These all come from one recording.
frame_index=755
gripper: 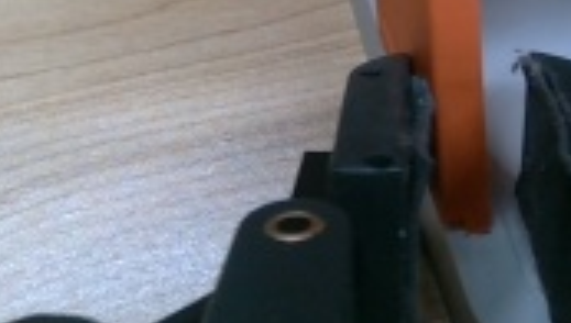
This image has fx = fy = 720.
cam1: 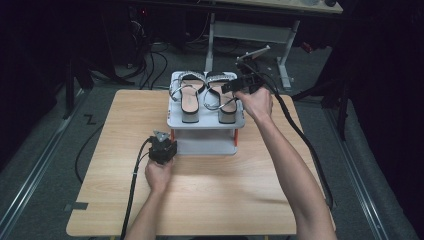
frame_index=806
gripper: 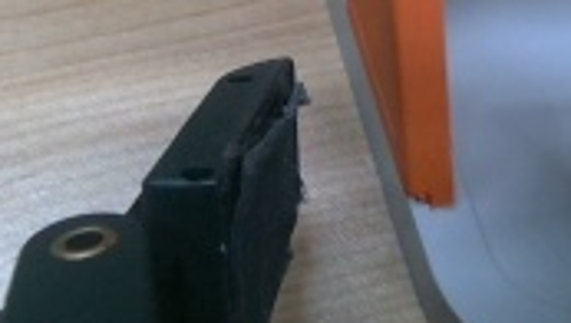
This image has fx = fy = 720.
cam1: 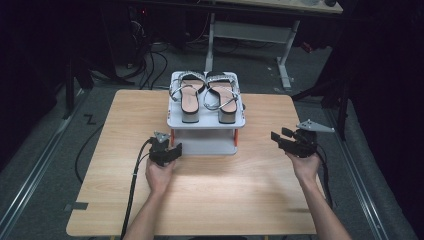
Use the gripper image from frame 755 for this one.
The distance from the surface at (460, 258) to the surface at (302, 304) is 1.3 inches.
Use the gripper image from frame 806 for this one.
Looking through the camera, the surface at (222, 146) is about 3.0 inches away.
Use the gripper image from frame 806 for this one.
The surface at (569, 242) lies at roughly 4.0 inches from the camera.
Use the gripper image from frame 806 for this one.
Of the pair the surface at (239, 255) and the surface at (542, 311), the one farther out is the surface at (542, 311).
